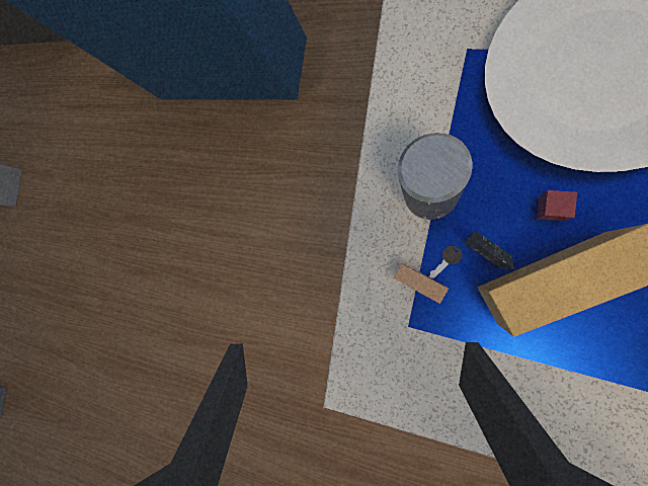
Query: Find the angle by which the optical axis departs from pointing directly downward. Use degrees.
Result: 17°
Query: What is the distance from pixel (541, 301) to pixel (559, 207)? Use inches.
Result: 4 inches
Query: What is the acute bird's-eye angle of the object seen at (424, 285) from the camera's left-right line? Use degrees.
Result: 29°
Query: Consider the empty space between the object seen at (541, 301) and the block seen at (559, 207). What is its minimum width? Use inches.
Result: 1 inch
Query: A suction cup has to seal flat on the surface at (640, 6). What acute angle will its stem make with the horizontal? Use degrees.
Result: 72°
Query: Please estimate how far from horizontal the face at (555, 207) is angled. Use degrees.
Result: 0°
